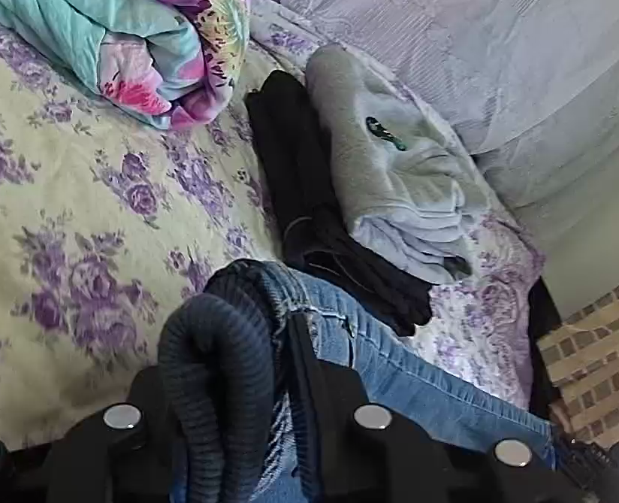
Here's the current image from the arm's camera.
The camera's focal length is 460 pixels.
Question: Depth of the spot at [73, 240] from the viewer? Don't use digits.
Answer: twenty centimetres

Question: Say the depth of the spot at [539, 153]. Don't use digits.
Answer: eighty-eight centimetres

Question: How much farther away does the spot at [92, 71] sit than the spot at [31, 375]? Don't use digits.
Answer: nine centimetres

